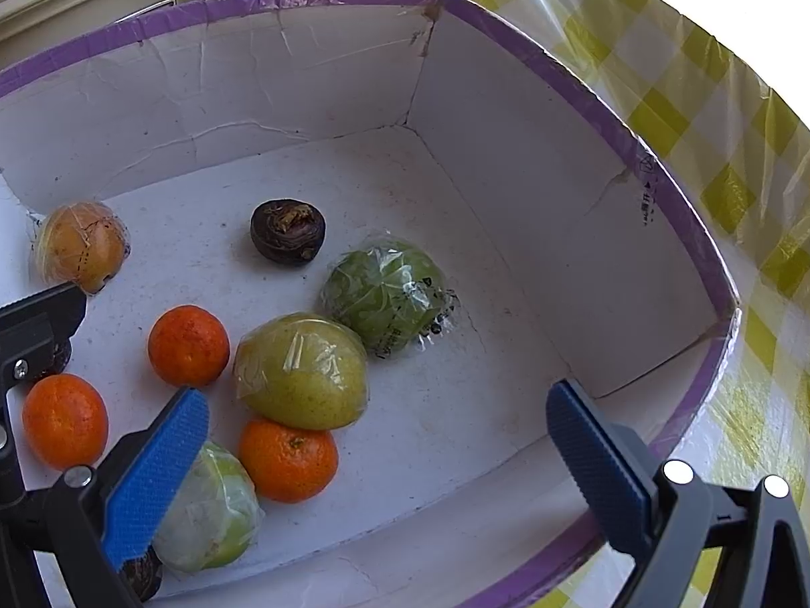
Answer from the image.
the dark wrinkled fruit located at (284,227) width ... 4.1 centimeters
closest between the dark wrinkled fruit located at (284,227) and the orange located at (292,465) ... the orange
